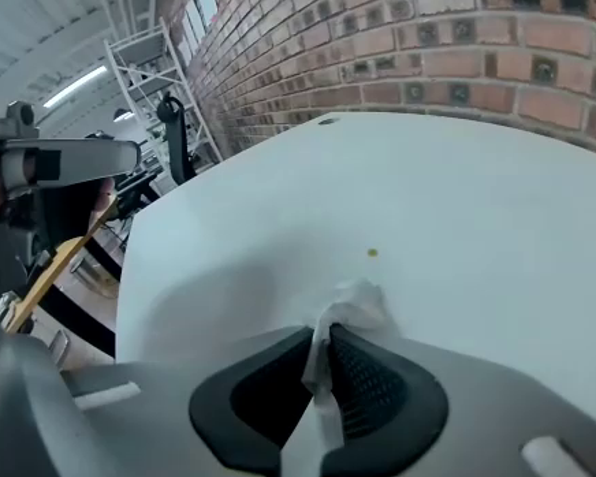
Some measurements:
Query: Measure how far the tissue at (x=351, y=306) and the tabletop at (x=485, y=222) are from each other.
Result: approximately 12.7 centimetres
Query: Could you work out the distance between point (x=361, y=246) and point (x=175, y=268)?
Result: approximately 19.1 centimetres
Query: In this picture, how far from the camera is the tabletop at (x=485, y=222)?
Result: approximately 12.4 centimetres
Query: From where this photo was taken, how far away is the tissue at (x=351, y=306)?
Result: approximately 12.4 centimetres
